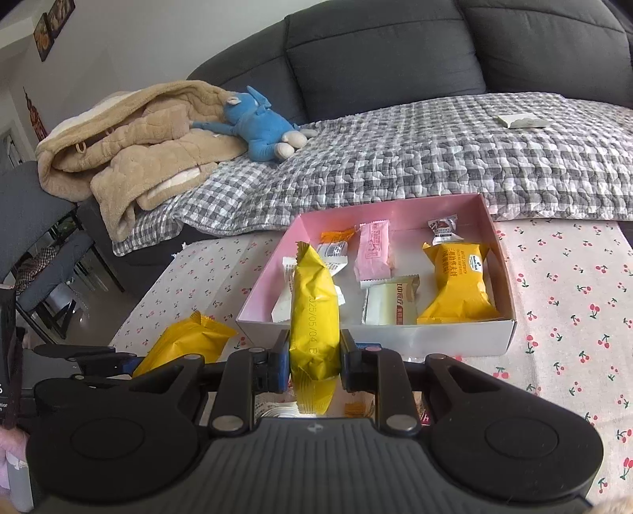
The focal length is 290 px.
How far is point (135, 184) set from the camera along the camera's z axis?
0.654 metres

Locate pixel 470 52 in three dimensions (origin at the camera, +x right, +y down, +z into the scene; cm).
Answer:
(44.8, -61.9, 58.2)

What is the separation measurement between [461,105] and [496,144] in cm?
31.4

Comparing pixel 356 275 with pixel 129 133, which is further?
pixel 129 133

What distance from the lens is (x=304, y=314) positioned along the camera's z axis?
0.128m

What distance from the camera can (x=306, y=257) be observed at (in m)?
0.145

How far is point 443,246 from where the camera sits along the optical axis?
266mm

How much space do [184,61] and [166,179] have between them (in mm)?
856

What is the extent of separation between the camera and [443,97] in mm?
636

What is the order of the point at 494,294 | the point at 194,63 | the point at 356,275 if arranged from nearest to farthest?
the point at 494,294 → the point at 356,275 → the point at 194,63

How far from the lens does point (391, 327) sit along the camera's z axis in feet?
0.715

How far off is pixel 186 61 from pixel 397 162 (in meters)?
1.280

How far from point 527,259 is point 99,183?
1.046 meters

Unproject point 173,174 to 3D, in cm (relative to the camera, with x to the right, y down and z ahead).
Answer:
(-38.4, -26.0, 71.3)

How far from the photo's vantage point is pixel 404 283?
11.36 inches

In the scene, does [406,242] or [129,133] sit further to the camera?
[129,133]

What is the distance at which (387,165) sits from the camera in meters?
0.416

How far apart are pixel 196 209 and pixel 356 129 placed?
0.416 meters

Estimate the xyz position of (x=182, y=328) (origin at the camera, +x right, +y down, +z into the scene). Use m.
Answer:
(-0.108, 0.049, 0.221)

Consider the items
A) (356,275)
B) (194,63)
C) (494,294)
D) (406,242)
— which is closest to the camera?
(494,294)

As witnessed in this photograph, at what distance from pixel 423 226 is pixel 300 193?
0.211 m

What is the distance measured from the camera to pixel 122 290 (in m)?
1.388

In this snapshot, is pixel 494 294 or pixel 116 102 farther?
pixel 116 102
